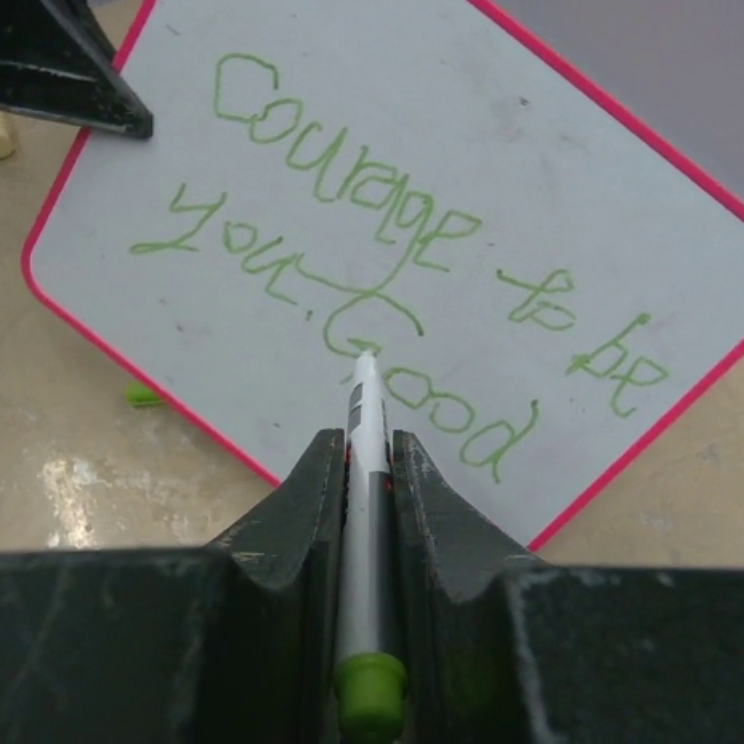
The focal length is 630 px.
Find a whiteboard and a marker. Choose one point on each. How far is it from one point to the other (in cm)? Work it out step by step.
Whiteboard: at (376, 170), depth: about 32.5 cm
Marker: at (369, 671), depth: about 8.4 cm
Difference in the image plane: about 14.3 cm
Depth difference = 32.5 - 8.4 = 24.1 cm
Distance = sqrt(difference in the image plane^2 + depth difference^2) = sqrt(14.3^2 + 24.1^2) = 28.0 cm
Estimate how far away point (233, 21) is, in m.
0.318
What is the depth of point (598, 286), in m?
0.315
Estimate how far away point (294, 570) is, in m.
0.072
